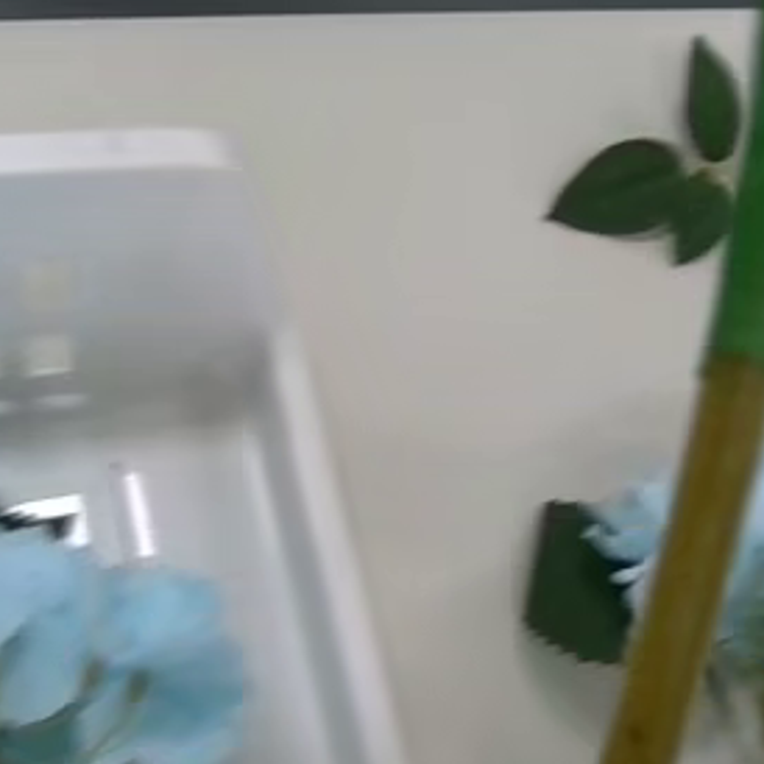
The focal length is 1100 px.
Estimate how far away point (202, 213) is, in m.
0.338
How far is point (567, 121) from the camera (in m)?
0.533
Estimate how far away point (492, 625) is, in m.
0.412
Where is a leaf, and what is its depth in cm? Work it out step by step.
Position in the image: (639, 185)
Edge pixels: (580, 171), (671, 207)
Size in the image = sqrt((671 - 580)^2 + (207 - 171)^2) = 98 px
Physical size: about 4.8 cm
Distance from the camera = focal length * physical size / size in the image = 1100 * 4.8 / 98 = 53.9 cm
